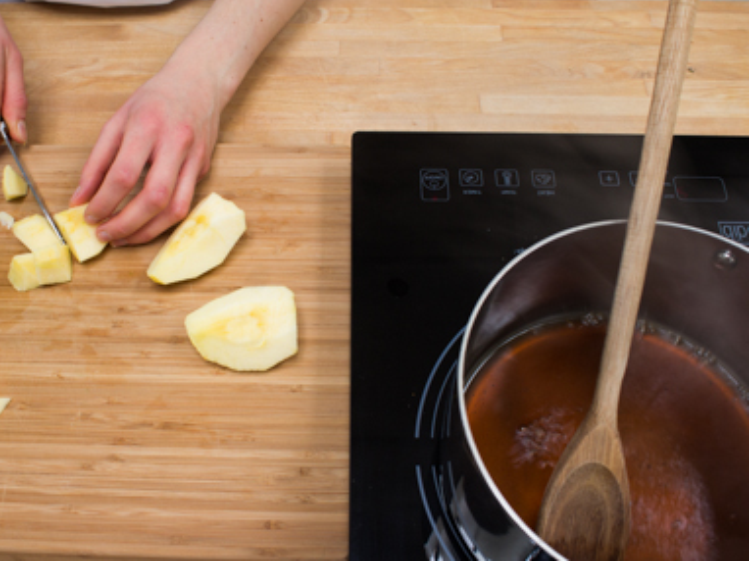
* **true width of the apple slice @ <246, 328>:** 0.055 meters
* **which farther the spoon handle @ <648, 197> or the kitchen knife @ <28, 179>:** the kitchen knife
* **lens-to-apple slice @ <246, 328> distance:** 0.544 meters
